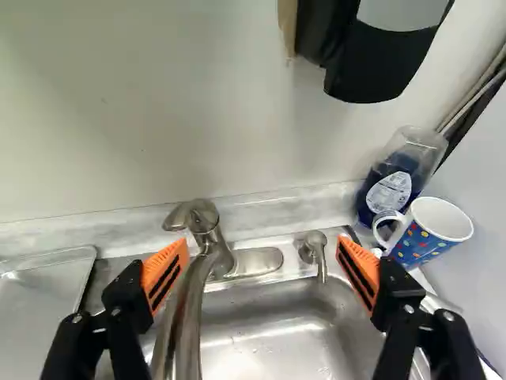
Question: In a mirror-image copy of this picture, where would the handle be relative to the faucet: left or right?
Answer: Left

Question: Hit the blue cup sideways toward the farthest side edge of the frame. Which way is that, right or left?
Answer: Left

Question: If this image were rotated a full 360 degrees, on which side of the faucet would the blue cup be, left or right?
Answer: Right

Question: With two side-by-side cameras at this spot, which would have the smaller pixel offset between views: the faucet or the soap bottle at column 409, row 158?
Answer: The soap bottle

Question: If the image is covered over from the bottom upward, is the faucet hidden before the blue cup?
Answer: Yes

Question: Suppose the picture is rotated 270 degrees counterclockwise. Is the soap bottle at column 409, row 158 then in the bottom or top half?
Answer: Bottom

